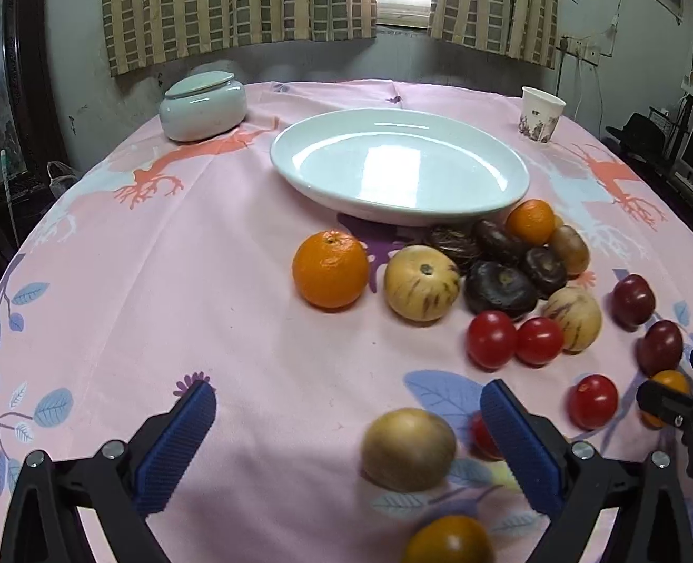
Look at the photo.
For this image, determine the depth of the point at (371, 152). Approx. 34.1 centimeters
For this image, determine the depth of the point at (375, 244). Approx. 24.1 centimeters
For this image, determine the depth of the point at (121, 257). Approx. 22.7 centimeters
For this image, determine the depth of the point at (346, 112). Approx. 37.8 centimeters
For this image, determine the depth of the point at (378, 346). Approx. 18.0 centimeters
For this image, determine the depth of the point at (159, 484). Approx. 6.3 centimeters
